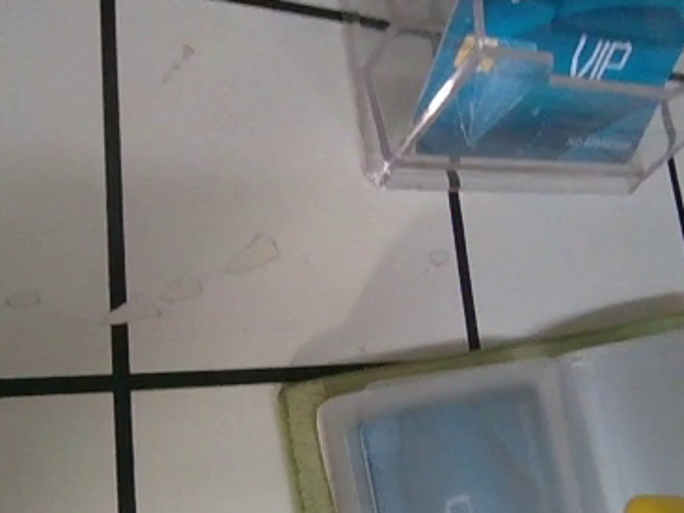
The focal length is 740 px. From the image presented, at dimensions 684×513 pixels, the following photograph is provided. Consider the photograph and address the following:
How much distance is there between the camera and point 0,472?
5.47 inches

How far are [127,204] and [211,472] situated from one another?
0.064 metres

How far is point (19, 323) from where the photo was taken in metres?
0.147

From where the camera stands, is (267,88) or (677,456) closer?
(267,88)

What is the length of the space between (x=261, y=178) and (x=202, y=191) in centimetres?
1.7

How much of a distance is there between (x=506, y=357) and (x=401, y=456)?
4.9cm

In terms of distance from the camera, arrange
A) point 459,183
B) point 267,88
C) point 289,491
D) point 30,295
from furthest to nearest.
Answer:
point 459,183, point 267,88, point 289,491, point 30,295

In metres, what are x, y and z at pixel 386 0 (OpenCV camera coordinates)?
(0.012, -0.073, 0.216)

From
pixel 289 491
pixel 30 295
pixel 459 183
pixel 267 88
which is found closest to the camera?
pixel 30 295

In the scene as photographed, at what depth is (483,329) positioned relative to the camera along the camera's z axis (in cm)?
21.3

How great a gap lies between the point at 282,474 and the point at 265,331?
0.034m

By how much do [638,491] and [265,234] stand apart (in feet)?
0.406

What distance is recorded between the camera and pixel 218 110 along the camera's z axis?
0.184 meters

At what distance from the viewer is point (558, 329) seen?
0.228 metres

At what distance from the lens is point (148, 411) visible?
15.8cm

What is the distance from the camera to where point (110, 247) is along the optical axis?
16.1 centimetres

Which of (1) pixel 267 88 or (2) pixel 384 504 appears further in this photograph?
(1) pixel 267 88

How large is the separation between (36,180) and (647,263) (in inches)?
7.67

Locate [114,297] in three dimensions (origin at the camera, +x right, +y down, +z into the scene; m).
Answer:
(-0.051, 0.009, 0.159)

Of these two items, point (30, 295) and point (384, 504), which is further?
point (384, 504)

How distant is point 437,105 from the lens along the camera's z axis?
0.193m

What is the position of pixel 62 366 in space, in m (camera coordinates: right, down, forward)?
(-0.059, 0.023, 0.150)

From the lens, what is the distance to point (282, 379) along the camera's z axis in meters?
0.177
